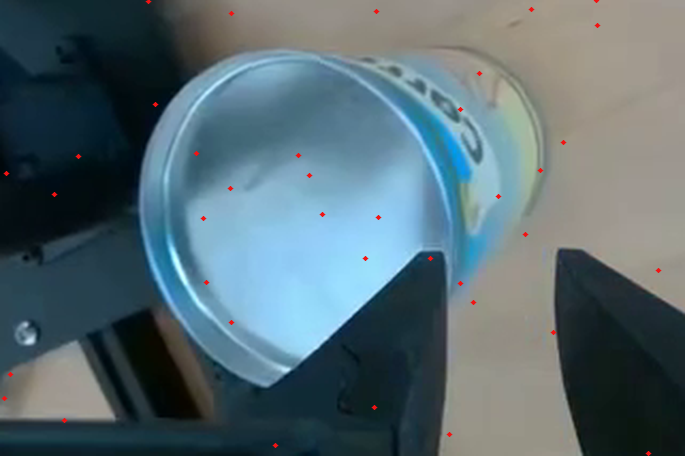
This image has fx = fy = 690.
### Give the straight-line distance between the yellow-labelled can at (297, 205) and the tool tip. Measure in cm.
I estimate 5.2 centimeters.

